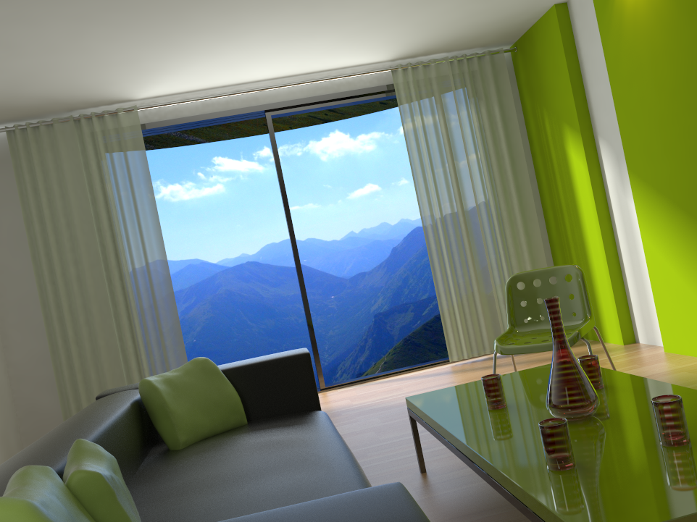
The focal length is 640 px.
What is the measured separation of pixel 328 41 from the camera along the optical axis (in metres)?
4.71

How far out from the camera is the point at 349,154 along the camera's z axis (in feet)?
38.5

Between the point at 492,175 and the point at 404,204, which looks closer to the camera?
the point at 492,175

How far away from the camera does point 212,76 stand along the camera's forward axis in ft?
16.3

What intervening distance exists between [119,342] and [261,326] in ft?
20.9

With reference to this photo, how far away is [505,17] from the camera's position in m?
4.94

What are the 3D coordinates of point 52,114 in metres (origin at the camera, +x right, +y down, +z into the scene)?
(-2.33, -1.16, 5.09)

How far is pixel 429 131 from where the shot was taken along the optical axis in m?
5.51

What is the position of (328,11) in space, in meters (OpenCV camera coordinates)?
(-0.13, -1.62, 4.18)

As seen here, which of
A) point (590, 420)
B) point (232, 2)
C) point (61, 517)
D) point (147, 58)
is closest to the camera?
point (61, 517)

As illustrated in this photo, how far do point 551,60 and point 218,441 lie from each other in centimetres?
399

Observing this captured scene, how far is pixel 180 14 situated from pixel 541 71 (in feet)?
9.73

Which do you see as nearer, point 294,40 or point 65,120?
point 294,40

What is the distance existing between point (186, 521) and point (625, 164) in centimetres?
393

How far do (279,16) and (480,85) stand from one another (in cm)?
216

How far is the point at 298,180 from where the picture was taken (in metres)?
11.7

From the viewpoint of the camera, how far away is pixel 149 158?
11121 millimetres

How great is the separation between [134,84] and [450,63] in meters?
2.62

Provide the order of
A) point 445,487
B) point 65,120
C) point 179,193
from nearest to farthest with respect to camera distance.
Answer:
point 445,487, point 65,120, point 179,193

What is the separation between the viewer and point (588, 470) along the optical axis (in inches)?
64.0

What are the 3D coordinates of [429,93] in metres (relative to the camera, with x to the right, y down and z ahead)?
(0.69, -1.43, 5.51)

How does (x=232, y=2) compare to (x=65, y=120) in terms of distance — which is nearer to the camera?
(x=232, y=2)

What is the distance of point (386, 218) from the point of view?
459 inches
